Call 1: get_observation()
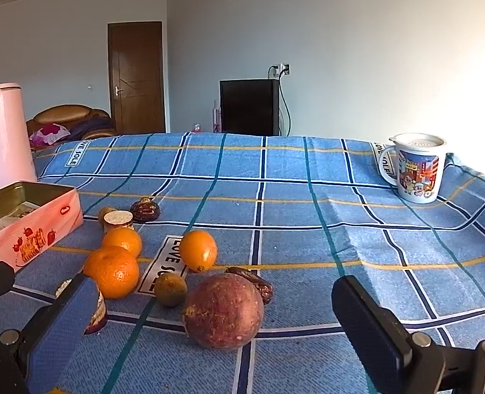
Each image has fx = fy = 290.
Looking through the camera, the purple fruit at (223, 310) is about 0.15 m away.
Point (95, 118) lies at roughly 3.32 m from the camera.
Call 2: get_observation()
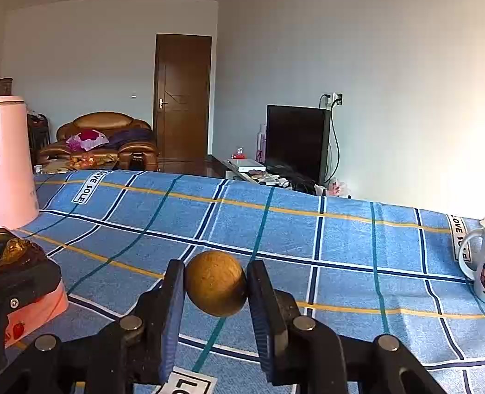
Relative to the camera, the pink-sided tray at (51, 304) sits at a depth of 0.20 m.
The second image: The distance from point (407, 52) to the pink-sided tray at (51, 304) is 1.51 m.
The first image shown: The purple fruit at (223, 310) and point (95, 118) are 3.87 m apart.
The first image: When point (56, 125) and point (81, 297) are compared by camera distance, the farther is point (56, 125).
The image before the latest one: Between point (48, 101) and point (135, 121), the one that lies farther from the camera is point (135, 121).
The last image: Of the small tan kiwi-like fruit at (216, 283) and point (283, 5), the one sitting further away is point (283, 5).
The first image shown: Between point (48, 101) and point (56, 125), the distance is 0.73 m.
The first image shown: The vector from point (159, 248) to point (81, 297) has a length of 0.20 m.
